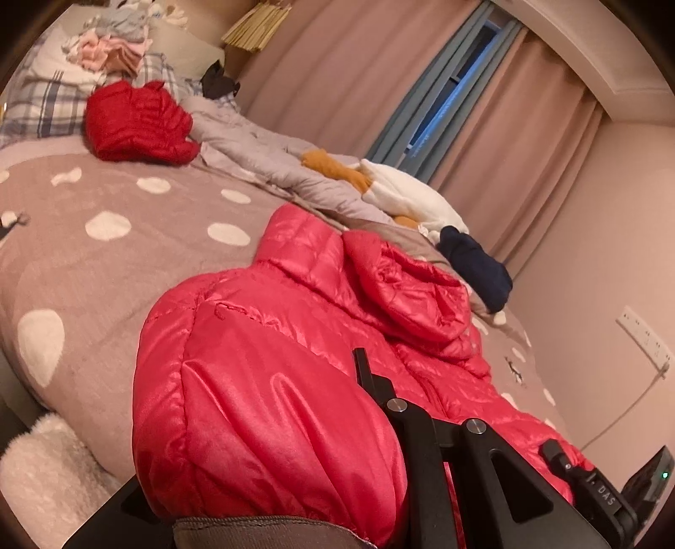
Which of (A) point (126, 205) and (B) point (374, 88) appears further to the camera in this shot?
(B) point (374, 88)

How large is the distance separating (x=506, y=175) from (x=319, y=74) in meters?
1.297

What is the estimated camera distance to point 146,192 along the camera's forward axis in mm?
326

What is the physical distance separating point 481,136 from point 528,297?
1028mm

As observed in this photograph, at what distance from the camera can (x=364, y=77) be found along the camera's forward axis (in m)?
1.157

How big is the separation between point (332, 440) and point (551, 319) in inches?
60.76

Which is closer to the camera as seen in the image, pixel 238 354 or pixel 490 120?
pixel 238 354

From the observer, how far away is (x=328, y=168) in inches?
34.31

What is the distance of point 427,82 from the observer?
1082mm

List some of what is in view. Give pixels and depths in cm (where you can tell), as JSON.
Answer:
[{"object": "white fluffy rug", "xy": [47, 473]}, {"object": "navy garment", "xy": [477, 266], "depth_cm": 74.5}, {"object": "folded red garment", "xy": [139, 123]}, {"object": "red hooded puffer jacket", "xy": [295, 338]}, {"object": "grey quilt", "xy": [262, 156], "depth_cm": 72.1}, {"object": "dotted brown bedspread", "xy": [106, 262]}]

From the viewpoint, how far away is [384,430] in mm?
66

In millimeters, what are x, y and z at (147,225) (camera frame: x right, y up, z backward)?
(-247, 84, -269)

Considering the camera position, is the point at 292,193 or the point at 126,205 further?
the point at 292,193

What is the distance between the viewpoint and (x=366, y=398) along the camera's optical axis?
75 mm

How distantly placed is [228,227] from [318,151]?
2.350ft

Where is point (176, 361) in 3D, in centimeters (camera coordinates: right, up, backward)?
(-5.4, -2.4, -7.4)

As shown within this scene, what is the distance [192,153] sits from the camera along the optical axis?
1.739 ft

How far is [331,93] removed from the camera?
1.229 meters
